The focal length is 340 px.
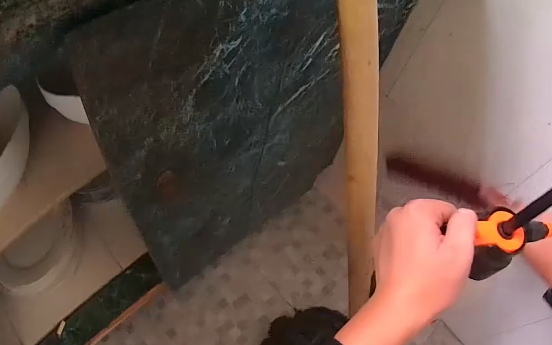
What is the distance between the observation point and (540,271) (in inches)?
14.35

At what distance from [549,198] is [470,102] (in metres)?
0.349

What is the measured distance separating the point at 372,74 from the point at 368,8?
55mm

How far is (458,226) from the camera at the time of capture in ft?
0.717

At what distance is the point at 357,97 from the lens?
27.1 cm

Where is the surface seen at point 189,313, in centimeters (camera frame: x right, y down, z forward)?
(-21.2, 32.3, 73.6)

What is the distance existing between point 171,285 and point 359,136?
48.3 cm

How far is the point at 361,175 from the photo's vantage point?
315mm

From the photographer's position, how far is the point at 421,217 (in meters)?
0.247

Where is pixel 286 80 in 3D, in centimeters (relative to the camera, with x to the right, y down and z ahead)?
(1.1, -11.2, 40.1)

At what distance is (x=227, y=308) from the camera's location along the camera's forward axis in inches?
29.74

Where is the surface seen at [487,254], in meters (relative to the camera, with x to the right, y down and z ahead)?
(0.188, 0.067, 0.252)

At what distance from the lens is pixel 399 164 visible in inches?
25.39

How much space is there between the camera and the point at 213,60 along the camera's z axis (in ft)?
0.953

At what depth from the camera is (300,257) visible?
0.867 metres
